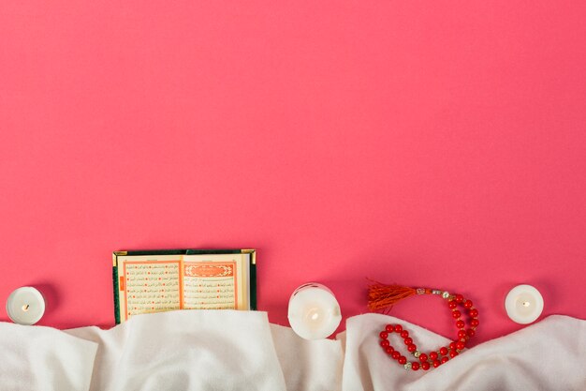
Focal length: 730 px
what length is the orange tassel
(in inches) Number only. 1.9
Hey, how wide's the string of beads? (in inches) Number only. 3.8
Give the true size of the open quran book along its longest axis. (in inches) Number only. 5.5
